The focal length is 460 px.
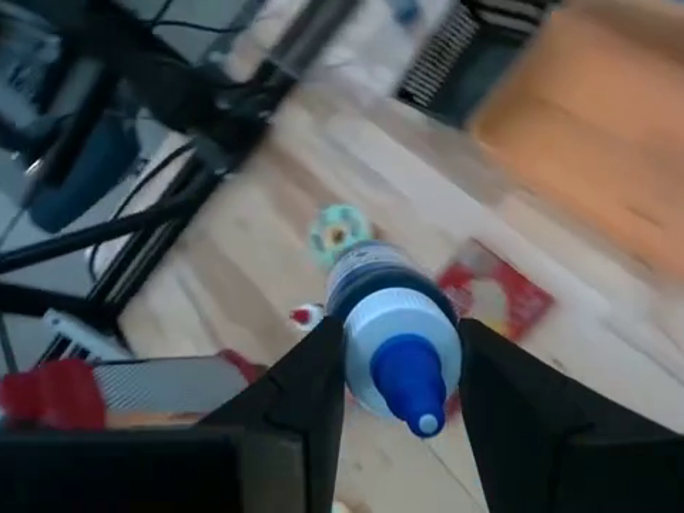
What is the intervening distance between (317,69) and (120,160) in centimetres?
121.0

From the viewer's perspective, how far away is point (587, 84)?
0.472 metres

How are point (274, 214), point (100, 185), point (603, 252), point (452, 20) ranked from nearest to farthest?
point (603, 252)
point (452, 20)
point (274, 214)
point (100, 185)

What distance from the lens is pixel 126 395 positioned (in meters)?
0.386

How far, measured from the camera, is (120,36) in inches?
22.03

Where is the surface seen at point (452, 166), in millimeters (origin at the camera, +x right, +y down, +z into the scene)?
(127, -104, 530)

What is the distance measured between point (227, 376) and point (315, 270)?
17.2 cm

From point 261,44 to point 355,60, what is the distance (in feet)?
0.656

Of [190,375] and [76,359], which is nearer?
[76,359]

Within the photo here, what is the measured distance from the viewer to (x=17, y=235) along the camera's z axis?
2.703m

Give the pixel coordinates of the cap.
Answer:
(392, 317)

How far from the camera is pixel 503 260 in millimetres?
463

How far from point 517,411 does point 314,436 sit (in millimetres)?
31

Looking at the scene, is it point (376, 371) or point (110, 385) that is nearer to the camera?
point (376, 371)

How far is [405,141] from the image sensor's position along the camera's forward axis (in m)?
0.571

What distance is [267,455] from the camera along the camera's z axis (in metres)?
0.048

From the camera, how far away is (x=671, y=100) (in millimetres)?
427

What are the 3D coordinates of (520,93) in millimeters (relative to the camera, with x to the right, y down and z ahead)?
(186, -169, 473)
